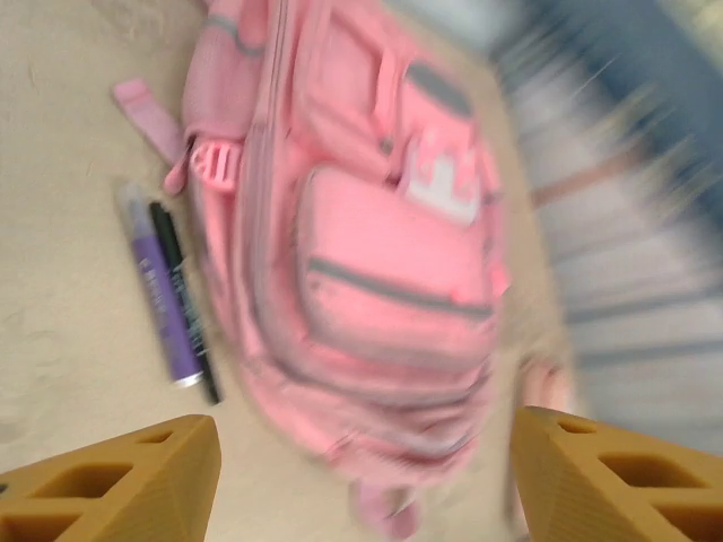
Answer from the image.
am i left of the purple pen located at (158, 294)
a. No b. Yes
a
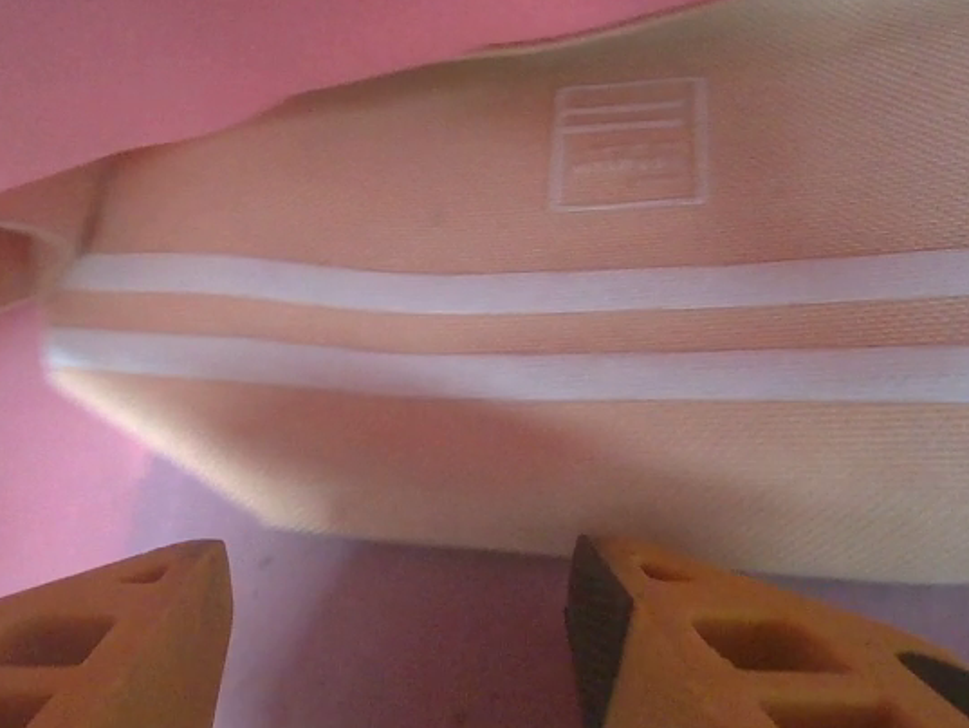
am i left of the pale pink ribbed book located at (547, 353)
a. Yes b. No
a
